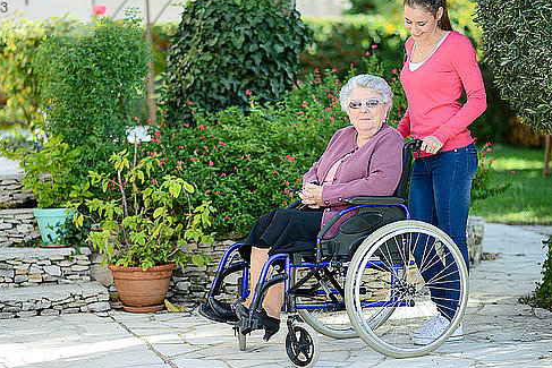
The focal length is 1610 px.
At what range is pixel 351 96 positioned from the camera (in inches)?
279

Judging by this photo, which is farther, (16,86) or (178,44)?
(16,86)

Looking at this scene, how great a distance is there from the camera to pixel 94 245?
29.1ft

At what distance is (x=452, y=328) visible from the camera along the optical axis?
7.01m

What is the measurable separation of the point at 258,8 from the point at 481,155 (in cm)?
218

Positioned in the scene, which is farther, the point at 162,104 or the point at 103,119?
the point at 162,104

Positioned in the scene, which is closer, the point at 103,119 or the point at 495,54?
the point at 495,54

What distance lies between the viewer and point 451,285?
7152 millimetres

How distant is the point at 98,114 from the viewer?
10.1 m

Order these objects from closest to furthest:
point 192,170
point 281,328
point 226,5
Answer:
1. point 281,328
2. point 192,170
3. point 226,5

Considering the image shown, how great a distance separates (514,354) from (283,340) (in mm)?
1219

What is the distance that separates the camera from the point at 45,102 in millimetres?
10652

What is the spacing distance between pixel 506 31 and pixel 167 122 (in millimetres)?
4449

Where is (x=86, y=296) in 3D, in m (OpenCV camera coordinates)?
(-1.05, 0.62, 8.89)

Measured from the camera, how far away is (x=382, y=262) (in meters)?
6.82

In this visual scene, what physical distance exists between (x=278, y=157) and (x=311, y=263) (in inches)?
123

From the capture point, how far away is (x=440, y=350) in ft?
23.3

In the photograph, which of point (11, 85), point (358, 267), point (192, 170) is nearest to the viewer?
point (358, 267)

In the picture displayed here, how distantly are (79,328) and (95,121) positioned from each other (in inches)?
89.6

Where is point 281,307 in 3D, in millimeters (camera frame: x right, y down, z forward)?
(24, 524, 6828)

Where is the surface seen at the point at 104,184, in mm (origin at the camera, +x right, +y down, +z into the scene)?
(-969, 0, 9116)

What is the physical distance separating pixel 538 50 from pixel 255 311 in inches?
76.8

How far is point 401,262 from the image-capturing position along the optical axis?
269 inches
